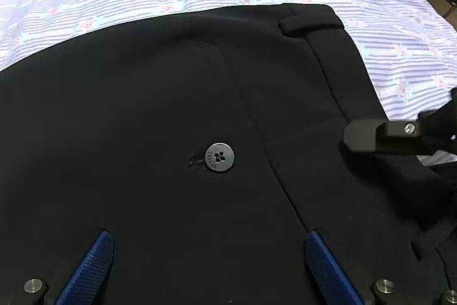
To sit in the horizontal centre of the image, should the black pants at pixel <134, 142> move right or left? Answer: right
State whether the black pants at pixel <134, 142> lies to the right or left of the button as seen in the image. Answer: left
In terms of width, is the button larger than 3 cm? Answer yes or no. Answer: no
